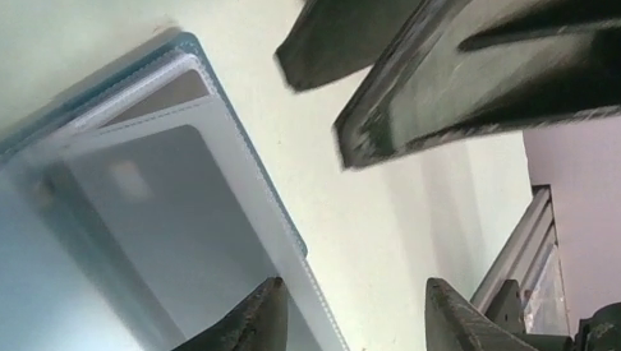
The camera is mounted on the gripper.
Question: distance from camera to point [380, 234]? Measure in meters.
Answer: It's roughly 0.310 m from the lens.

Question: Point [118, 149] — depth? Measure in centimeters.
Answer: I'd estimate 15.4 cm.

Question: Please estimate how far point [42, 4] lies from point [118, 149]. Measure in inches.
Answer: It's about 2.0 in.

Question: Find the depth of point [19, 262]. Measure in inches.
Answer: Looks like 5.6 in.

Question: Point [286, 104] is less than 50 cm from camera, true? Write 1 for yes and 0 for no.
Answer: 1

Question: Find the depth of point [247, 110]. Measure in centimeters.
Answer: Roughly 23.2 cm from the viewpoint.

